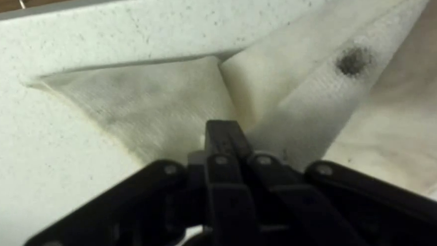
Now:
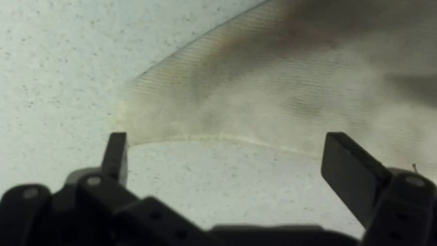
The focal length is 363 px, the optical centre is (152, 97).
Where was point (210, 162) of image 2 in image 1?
[105, 178]
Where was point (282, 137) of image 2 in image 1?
hidden
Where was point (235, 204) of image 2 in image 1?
hidden
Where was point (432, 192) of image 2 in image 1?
on the gripper
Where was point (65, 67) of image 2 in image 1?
[30, 82]
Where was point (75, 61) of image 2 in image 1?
[38, 81]
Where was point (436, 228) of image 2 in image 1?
on the gripper
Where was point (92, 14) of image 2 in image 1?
[61, 60]
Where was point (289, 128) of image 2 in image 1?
hidden
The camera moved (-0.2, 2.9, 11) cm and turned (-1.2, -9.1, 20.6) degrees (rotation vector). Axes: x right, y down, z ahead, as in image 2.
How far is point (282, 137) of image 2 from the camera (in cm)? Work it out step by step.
Match in image 1: hidden, so can't triangulate
Estimated depth ≈ 23.8 cm
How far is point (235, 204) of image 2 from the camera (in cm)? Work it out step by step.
Match in image 1: hidden, so can't triangulate
Estimated depth ≈ 30.2 cm
